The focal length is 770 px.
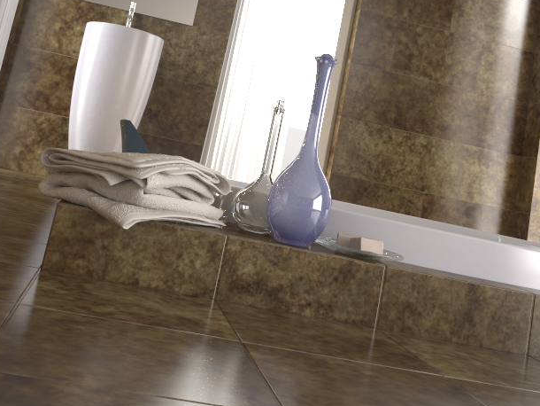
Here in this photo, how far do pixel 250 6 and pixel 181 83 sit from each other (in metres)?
0.66

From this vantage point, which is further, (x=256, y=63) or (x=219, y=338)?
(x=256, y=63)

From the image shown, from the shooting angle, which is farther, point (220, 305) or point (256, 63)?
point (256, 63)

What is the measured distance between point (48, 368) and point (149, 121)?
12.7 feet

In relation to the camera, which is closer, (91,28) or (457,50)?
(91,28)

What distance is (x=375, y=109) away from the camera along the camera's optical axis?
4.94m

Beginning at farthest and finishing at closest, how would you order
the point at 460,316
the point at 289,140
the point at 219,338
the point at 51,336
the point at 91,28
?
the point at 289,140 > the point at 91,28 > the point at 460,316 > the point at 219,338 > the point at 51,336

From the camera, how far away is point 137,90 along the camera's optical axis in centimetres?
428

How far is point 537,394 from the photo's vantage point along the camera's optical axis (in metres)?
1.33

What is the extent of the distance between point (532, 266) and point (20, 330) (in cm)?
122

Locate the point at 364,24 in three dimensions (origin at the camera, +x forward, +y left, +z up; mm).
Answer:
(4892, -618, 1145)

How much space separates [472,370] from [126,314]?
595 mm

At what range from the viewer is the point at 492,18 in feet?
16.6

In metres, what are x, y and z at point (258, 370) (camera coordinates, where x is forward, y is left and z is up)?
(1.10, 0.02, -0.21)

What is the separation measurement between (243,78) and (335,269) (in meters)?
3.24

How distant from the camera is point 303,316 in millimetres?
1601

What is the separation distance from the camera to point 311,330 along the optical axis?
1467 mm

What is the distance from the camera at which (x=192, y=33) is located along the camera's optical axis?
469cm

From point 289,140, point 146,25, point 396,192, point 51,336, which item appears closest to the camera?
point 51,336

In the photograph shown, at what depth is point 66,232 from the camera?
1.51m

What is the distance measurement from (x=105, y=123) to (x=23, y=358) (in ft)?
11.2

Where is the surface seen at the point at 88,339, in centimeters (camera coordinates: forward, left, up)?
(107, 24, -17)

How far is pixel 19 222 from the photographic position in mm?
2145
